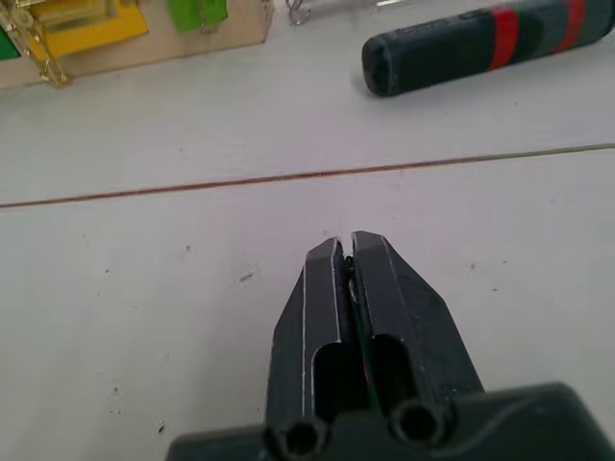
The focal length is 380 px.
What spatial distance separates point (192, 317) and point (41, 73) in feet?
0.979

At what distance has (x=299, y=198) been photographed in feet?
0.509

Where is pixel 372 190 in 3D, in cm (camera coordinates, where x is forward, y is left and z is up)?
(15.0, -2.5, 1.7)

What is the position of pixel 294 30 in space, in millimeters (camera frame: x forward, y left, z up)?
(307, 13, 169)

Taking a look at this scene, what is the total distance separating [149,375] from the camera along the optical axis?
112 millimetres

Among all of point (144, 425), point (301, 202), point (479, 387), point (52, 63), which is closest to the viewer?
point (479, 387)

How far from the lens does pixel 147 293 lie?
13.4cm

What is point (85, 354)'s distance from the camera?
0.391 feet

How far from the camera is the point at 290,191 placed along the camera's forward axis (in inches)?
6.28

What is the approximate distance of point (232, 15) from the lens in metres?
0.279

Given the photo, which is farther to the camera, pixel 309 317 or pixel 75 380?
pixel 75 380

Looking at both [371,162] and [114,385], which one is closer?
[114,385]

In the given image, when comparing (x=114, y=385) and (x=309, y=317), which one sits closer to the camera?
(x=309, y=317)

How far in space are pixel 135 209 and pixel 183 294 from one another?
61 mm

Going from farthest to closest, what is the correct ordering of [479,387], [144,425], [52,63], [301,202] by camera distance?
[52,63] → [301,202] → [144,425] → [479,387]

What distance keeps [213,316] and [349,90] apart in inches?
5.89

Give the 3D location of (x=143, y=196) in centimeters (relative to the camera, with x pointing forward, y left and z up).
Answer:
(17.5, 7.9, 1.7)

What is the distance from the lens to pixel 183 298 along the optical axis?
130 mm

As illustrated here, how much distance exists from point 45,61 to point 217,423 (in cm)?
34.2

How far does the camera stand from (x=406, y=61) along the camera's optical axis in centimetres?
17.9

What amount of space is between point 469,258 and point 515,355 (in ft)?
0.141

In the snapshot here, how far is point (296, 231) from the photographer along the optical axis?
140 millimetres

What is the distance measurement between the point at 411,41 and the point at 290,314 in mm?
158
